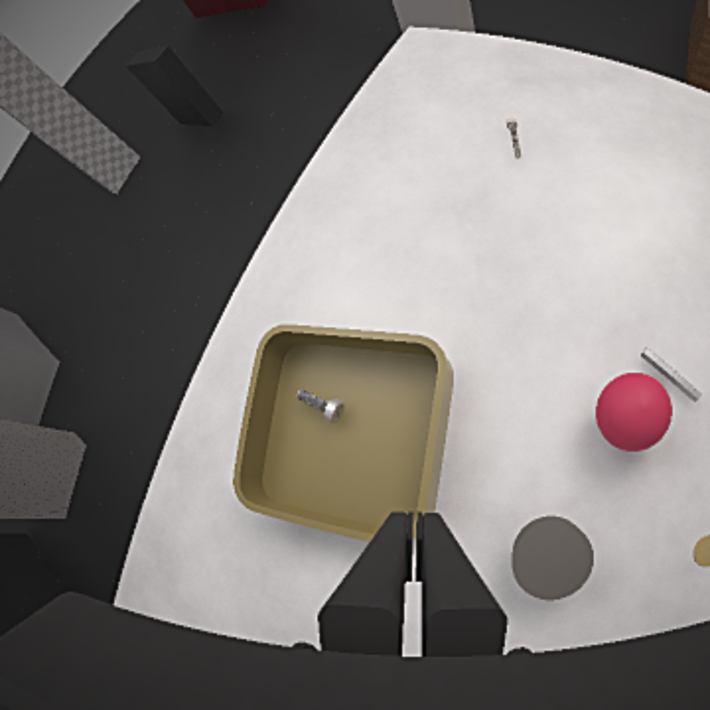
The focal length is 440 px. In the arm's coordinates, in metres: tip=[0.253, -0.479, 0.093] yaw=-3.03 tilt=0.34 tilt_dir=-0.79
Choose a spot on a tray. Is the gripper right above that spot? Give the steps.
Tray: pixel (352, 448)
Where the gripper would land: (459, 503)
Offset right in the picture ≈ -0.070 m
Offset up in the picture ≈ 0.032 m
Picture right, in the arm's axes = (cos(yaw), sin(yaw)) = (cos(-3.03), sin(-3.03)) = (-0.994, -0.111)
Picture up, in the arm's axes = (-sin(yaw), cos(yaw)) = (0.111, -0.994)
Move = offset right × picture right + offset up × picture up = -0.070 × (-0.994, -0.111) + 0.032 × (0.111, -0.994) = (0.073, -0.024) m
Goal = tip + move = (0.253, -0.479) + (0.073, -0.024) = (0.326, -0.503) m
Distance to move = √(0.073² + (-0.024)²) = 0.077 m
Lined up (within 0.02 m)? 0.077 ≥ 0.02, so no
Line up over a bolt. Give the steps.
Bolt: pixel (320, 403)
Where the gripper would land: (459, 503)
Offset right in the picture ≈ -0.089 m
Offset up in the picture ≈ 0.059 m
Picture right, in the arm's axes = (cos(yaw), sin(yaw)) = (cos(-3.03), sin(-3.03)) = (-0.994, -0.111)
Picture up, in the arm's axes = (-sin(yaw), cos(yaw)) = (0.111, -0.994)
Move = offset right × picture right + offset up × picture up = -0.089 × (-0.994, -0.111) + 0.059 × (0.111, -0.994) = (0.095, -0.049) m
Goal = tip + move = (0.253, -0.479) + (0.095, -0.049) = (0.348, -0.528) m
Distance to move = √(0.095² + (-0.049)²) = 0.107 m
Lined up before moving (within 0.02 m)? 0.107 ≥ 0.02, so no
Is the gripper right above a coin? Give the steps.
Coin: pixel (707, 551)
Where the gripper would land: (459, 503)
Offset right in the picture ≈ 0.158 m
Offset up in the picture ≈ -0.038 m
Picture right, in the arm's axes = (cos(yaw), sin(yaw)) = (cos(-3.03), sin(-3.03)) = (-0.994, -0.111)
Picture up, in the arm's axes = (-sin(yaw), cos(yaw)) = (0.111, -0.994)
Move = offset right × picture right + offset up × picture up = 0.158 × (-0.994, -0.111) + (-0.038) × (0.111, -0.994) = (-0.161, 0.020) m
Goal = tip + move = (0.253, -0.479) + (-0.161, 0.020) = (0.092, -0.459) m
Distance to move = √((-0.161)² + 0.020²) = 0.162 m
Lined up (within 0.02 m)? 0.162 ≥ 0.02, so no
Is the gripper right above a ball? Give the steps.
Ball: pixel (634, 411)
Where the gripper would land: (459, 503)
Offset right in the picture ≈ 0.096 m
Offset up in the picture ≈ 0.049 m
Picture right, in the arm's axes = (cos(yaw), sin(yaw)) = (cos(-3.03), sin(-3.03)) = (-0.994, -0.111)
Picture up, in the arm's axes = (-sin(yaw), cos(yaw)) = (0.111, -0.994)
Move = offset right × picture right + offset up × picture up = 0.096 × (-0.994, -0.111) + 0.049 × (0.111, -0.994) = (-0.090, -0.059) m
Goal = tip + move = (0.253, -0.479) + (-0.090, -0.059) = (0.163, -0.538) m
Distance to move = √((-0.090)² + (-0.059)²) = 0.108 m
Lined up (within 0.02 m)? 0.108 ≥ 0.02, so no
